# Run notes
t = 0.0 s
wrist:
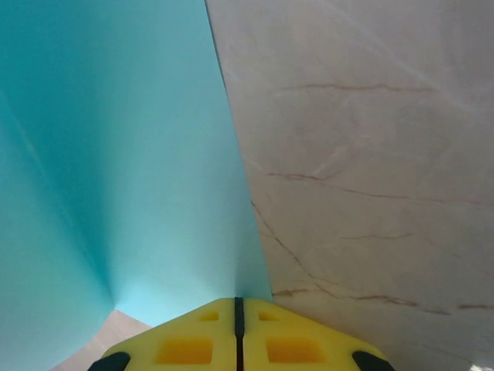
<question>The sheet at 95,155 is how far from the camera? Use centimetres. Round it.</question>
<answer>10</answer>
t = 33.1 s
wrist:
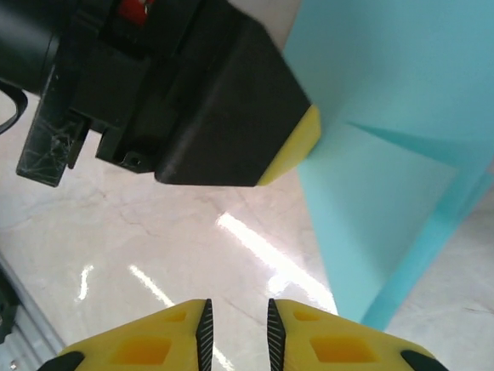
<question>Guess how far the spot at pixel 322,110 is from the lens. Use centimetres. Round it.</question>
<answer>15</answer>
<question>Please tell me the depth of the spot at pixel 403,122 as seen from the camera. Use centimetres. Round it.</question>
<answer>14</answer>
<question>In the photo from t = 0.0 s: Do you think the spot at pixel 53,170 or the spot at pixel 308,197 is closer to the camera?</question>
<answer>spot at pixel 308,197</answer>
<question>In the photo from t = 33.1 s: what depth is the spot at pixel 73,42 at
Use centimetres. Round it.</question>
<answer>7</answer>
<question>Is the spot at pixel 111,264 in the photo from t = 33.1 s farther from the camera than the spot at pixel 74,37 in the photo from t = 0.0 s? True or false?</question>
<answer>true</answer>
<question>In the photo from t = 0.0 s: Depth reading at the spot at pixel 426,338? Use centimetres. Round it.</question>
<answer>6</answer>
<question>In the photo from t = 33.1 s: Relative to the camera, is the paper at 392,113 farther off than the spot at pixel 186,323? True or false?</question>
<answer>true</answer>
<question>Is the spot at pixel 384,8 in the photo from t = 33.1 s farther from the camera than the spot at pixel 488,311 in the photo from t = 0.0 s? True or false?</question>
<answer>true</answer>
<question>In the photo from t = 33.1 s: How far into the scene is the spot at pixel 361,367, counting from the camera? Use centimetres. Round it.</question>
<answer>6</answer>
